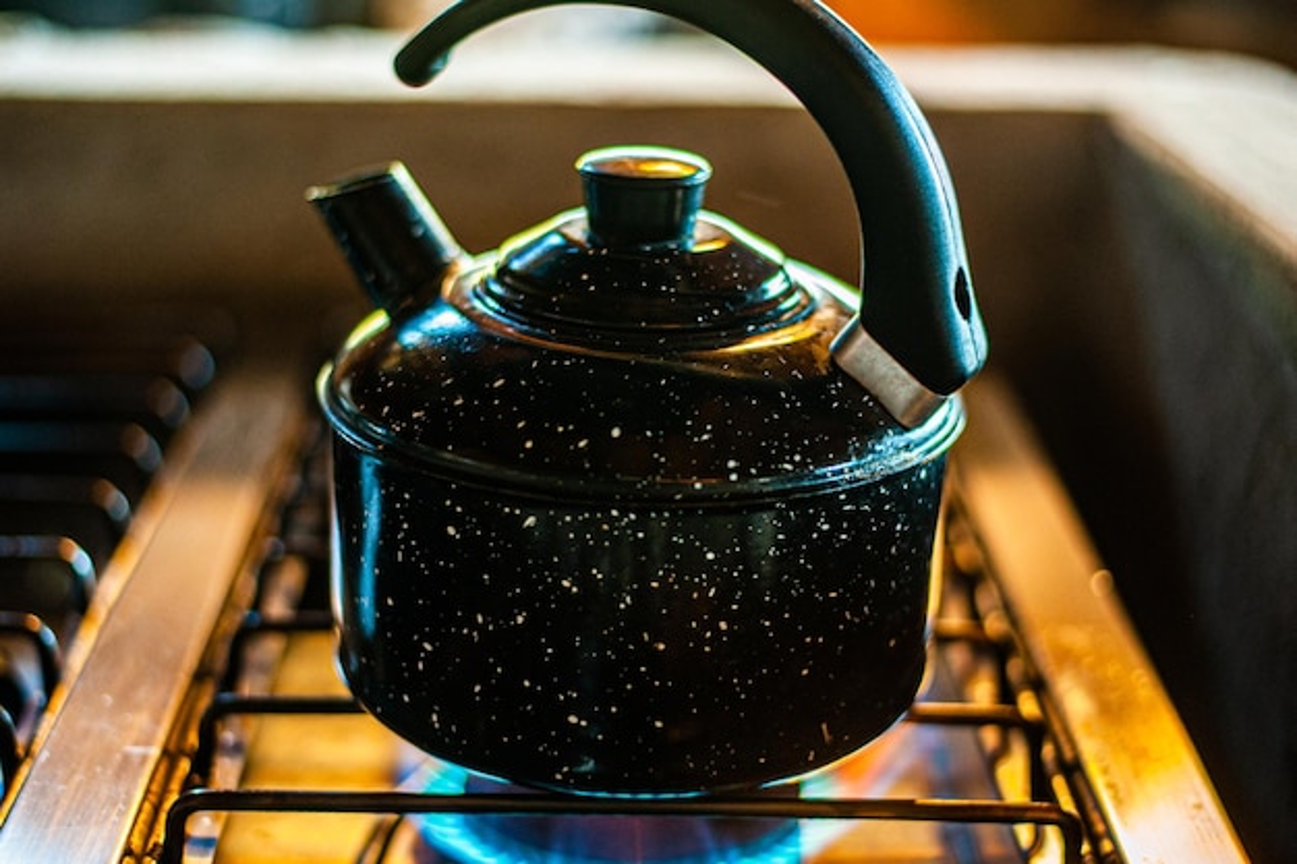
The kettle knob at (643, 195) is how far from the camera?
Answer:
I'd say 26.8 in.
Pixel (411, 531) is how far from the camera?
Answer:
I'd say 25.8 in.
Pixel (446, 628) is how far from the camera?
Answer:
I'd say 25.9 in.
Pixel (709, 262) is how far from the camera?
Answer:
I'd say 27.0 in.
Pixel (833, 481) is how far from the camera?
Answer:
I'd say 25.3 in.
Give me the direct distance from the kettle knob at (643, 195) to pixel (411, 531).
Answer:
Close to 5.0 in.
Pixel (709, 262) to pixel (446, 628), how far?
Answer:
They're about 5.5 in apart.
